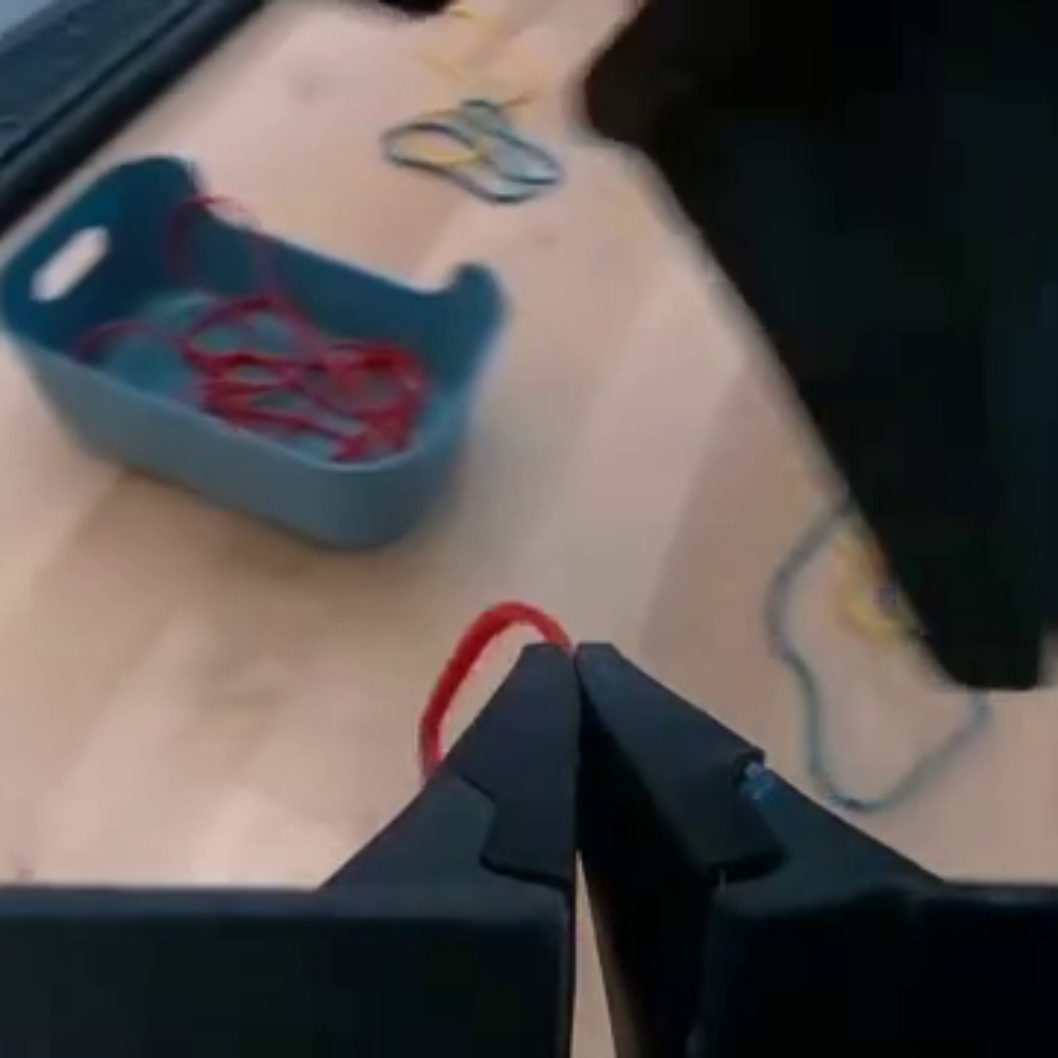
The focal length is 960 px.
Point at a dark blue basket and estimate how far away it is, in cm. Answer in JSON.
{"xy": [345, 504], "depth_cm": 29.2}
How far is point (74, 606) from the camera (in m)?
0.306
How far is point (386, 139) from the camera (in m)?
0.456
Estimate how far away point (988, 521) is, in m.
0.092
